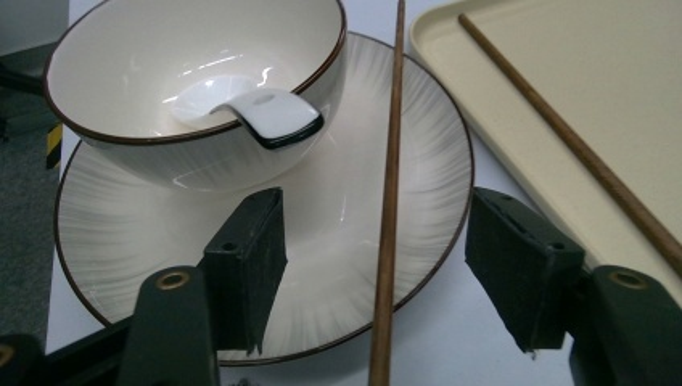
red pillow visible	no
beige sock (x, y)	not found
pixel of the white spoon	(259, 113)
